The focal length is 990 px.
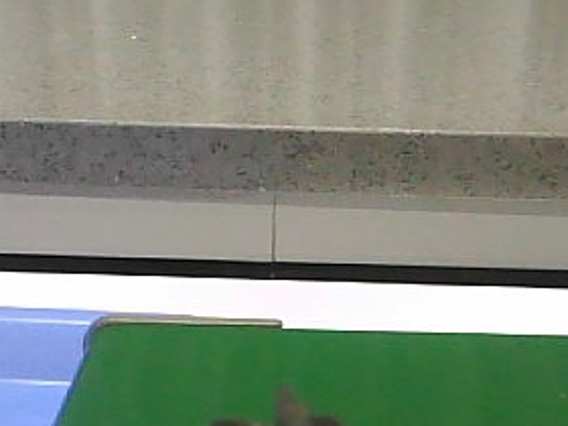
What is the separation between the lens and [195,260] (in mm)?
612

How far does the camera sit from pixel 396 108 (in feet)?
1.960

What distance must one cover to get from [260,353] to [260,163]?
0.673 ft

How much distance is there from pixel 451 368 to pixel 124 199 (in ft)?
0.906

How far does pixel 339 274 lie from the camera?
0.608 m

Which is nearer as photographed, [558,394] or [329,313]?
[558,394]

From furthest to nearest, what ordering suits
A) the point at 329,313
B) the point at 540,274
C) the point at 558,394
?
the point at 540,274, the point at 329,313, the point at 558,394

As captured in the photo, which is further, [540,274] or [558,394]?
[540,274]

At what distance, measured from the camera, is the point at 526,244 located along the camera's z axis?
0.597 meters

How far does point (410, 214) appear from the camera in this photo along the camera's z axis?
591 mm

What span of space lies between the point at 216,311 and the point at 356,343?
0.184 metres

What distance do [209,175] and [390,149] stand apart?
4.12 inches

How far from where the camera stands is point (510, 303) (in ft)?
1.890

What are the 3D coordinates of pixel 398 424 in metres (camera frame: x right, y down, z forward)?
(0.040, 0.073, 0.342)

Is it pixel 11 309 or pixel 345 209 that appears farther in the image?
pixel 345 209

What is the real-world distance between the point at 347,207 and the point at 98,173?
0.148 m

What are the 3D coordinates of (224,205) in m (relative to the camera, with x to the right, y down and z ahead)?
(-0.036, -0.004, 0.591)

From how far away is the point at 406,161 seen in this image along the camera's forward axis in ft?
1.858

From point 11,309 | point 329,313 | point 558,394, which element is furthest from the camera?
point 329,313

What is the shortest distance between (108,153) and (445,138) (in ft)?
0.629

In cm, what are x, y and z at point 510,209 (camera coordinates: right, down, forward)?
(13.1, -0.2, 58.2)

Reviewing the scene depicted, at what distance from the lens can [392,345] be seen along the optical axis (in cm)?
39.0

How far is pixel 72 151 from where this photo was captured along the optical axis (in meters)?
0.573
